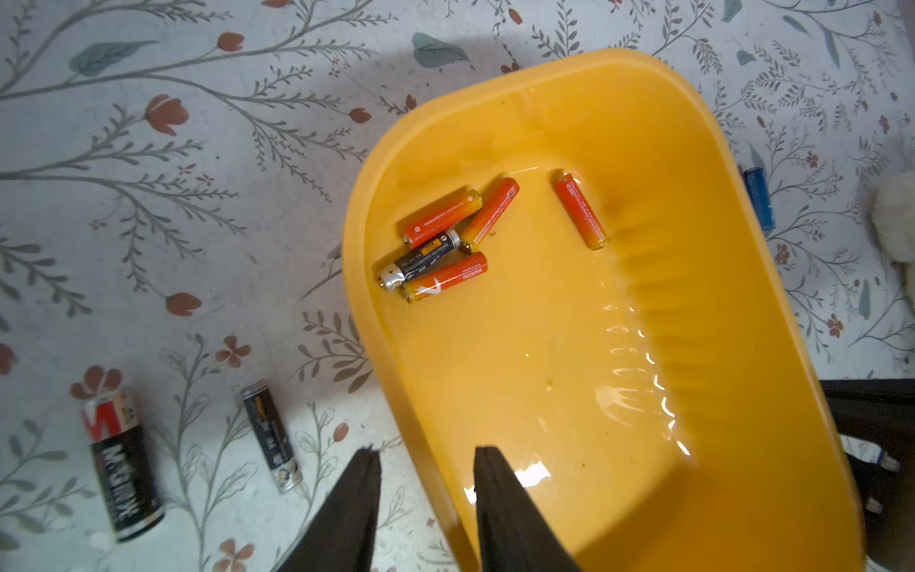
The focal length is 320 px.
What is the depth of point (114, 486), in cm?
11.4
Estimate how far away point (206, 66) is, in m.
0.140
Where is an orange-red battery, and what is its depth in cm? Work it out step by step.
Pixel: (430, 284)
Edges: (405, 295), (486, 261)
Size in the image = √((486 - 405)² + (295 - 261)²) = 88 px
Actual size ≈ 4.2 cm
Distance from the camera = focal length × actual size / size in the image = 320 × 4.2 / 88 = 15.3 cm
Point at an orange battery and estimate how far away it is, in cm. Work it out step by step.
Pixel: (481, 225)
Edges: (463, 250), (512, 178)
Size in the image = √((512 - 463)² + (250 - 178)²) = 87 px
Actual size ≈ 4.4 cm
Distance from the camera = focal length × actual size / size in the image = 320 × 4.4 / 87 = 16.2 cm
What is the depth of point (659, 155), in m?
0.146
